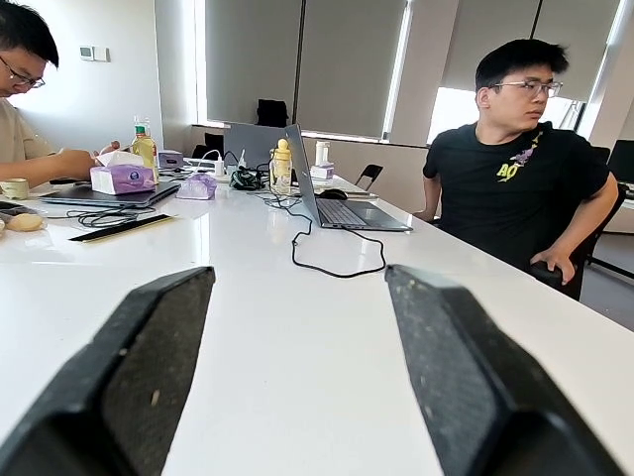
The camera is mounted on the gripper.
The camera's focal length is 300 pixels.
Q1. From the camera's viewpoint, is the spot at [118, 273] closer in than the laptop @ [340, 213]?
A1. yes

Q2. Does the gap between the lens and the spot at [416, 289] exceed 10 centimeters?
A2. no

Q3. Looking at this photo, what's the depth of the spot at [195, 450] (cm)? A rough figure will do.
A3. 19 centimeters

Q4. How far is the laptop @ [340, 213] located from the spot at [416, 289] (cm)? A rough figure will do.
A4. 76 centimeters

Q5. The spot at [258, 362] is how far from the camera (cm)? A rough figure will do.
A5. 28 centimeters

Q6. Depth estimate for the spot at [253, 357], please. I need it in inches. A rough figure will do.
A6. 11 inches

